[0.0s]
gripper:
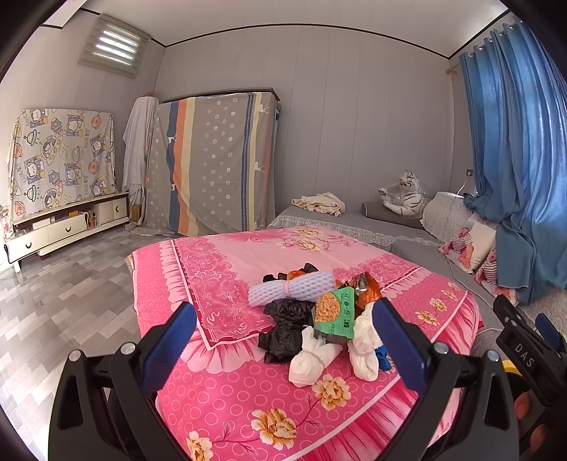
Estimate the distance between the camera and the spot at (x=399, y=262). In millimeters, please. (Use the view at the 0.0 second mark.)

620mm from the camera.

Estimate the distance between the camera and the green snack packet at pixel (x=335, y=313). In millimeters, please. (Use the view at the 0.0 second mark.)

250mm.

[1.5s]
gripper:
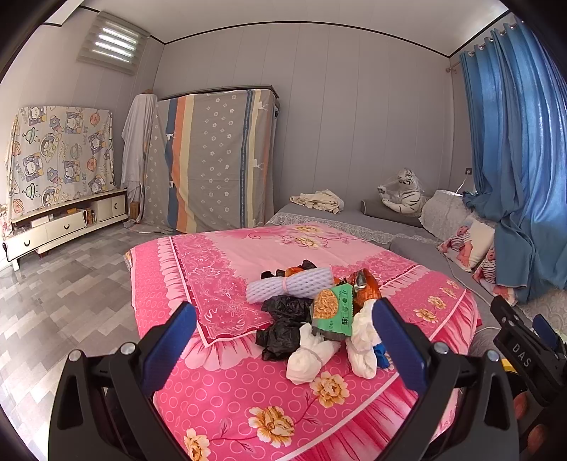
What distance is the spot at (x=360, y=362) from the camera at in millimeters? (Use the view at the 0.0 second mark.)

Somewhere near 217mm.

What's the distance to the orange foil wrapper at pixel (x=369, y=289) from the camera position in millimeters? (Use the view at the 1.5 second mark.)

Its depth is about 274mm.

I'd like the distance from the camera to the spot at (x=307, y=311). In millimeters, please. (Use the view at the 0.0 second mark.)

Somewhere near 316mm.

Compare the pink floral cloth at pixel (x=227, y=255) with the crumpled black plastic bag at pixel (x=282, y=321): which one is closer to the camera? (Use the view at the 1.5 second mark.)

The crumpled black plastic bag sits closer.

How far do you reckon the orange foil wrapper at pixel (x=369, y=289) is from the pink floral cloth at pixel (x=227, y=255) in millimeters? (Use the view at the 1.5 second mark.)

Approximately 377mm.

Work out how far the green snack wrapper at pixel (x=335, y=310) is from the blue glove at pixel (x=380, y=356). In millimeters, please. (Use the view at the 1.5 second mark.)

It comes to 88mm.

